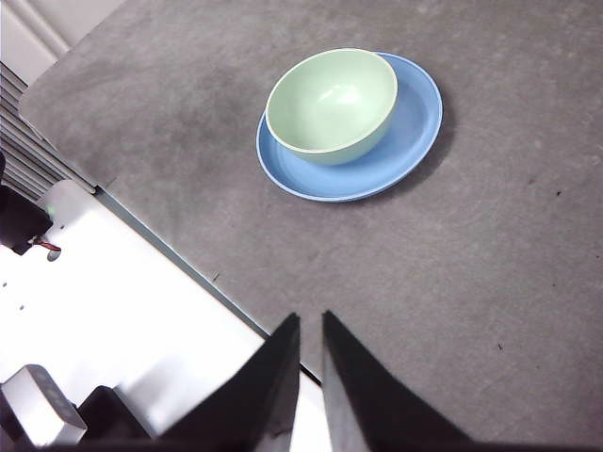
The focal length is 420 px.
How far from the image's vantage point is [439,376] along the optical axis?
0.333 metres

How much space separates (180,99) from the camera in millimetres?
583

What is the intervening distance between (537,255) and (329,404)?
0.308 metres

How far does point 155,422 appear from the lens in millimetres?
379

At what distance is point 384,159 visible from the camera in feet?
1.424

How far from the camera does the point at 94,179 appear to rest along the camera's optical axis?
1.819ft

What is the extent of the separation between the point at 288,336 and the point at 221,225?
14.58 inches

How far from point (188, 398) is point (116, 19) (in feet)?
2.150

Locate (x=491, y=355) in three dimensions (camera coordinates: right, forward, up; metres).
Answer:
(0.141, 0.330, -0.101)

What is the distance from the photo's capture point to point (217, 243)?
453 millimetres

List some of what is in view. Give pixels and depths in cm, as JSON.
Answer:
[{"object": "bowl", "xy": [332, 103], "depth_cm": 47.9}]

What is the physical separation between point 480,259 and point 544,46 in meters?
0.256

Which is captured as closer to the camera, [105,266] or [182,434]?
[182,434]

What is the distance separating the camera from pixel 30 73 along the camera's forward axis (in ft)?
4.276

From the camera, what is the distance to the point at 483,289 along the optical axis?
354mm

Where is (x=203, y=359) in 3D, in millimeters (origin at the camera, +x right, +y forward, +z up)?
(-98, 395, -125)

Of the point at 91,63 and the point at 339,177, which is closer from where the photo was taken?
the point at 339,177

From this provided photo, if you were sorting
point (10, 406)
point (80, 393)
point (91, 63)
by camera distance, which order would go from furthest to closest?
point (91, 63), point (80, 393), point (10, 406)
